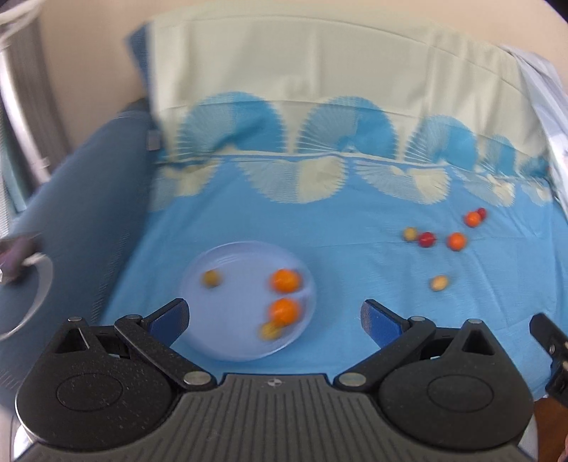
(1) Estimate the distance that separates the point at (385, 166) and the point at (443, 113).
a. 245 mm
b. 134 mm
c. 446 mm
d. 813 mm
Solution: a.
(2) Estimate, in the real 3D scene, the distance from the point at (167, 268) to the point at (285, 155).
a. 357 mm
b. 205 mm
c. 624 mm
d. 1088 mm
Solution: a.
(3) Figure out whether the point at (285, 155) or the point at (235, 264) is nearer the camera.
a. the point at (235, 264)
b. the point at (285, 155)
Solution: a.
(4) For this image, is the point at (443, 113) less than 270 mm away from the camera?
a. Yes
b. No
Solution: b.
